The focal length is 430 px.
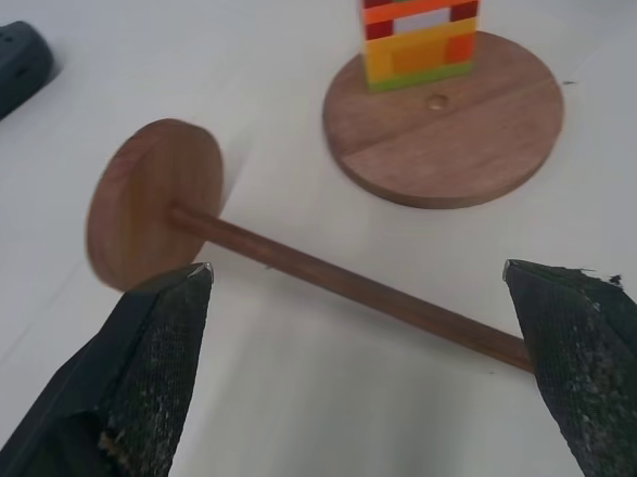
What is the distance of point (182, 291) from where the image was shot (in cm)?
8.5

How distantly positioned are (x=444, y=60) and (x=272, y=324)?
0.177m

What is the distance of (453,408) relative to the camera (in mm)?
177

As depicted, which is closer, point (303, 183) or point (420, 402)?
point (420, 402)

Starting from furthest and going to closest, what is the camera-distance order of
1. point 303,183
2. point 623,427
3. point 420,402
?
1. point 303,183
2. point 420,402
3. point 623,427

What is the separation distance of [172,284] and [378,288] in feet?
0.378

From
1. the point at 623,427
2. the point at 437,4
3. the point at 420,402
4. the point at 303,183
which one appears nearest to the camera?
the point at 623,427

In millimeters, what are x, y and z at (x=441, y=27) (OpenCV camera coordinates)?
(65, -112, 226)

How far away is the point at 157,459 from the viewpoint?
0.233 ft

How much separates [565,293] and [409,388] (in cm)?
11.9

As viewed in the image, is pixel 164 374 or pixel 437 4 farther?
pixel 437 4

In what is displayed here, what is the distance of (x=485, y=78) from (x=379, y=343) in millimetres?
171

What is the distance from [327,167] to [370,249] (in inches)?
2.45

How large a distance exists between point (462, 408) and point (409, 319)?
0.140 ft

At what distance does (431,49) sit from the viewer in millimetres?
239

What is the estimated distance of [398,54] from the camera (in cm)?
24.0

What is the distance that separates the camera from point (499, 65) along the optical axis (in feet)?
0.848

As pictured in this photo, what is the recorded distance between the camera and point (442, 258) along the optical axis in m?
0.213

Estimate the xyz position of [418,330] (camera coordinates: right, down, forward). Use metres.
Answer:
(0.046, 0.042, 0.196)

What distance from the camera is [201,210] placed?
233 mm

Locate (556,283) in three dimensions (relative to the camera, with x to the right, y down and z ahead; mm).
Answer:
(46, 9, 82)

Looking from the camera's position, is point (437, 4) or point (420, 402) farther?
point (437, 4)

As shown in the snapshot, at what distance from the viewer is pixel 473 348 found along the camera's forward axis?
172 millimetres
